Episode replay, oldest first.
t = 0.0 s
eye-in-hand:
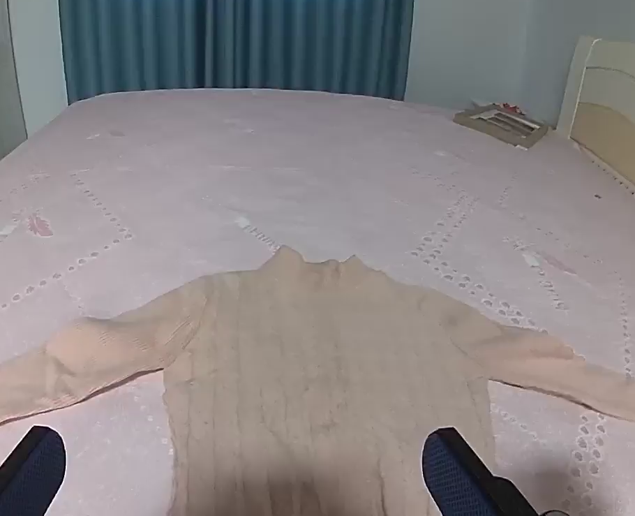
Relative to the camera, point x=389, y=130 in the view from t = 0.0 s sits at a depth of 135.7 cm.
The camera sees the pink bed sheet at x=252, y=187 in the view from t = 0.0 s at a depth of 87.7 cm.
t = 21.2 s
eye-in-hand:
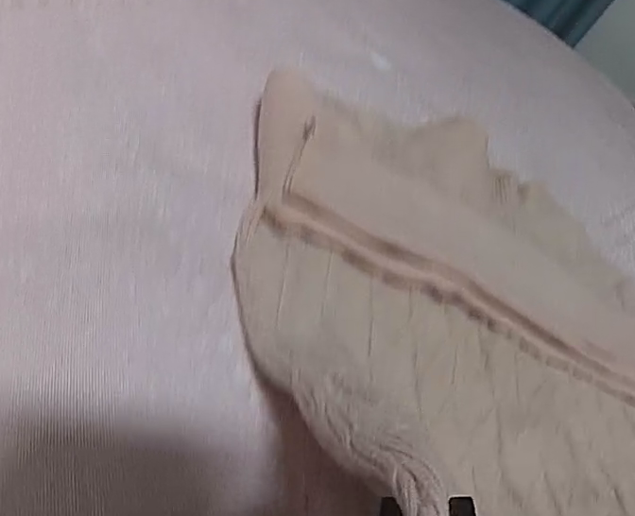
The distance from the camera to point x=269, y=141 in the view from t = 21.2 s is 35.1 cm.
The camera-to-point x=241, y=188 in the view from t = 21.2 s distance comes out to 34.1 cm.
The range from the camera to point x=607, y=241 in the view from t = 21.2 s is 58.2 cm.
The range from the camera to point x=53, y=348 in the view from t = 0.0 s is 44.8 cm.
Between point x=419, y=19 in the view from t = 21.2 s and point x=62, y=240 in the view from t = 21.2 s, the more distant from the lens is point x=419, y=19 in the view from t = 21.2 s.
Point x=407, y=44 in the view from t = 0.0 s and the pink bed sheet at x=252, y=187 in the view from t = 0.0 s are 175.8 cm apart.
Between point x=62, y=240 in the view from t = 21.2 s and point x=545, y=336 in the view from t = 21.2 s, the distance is 28.8 cm.
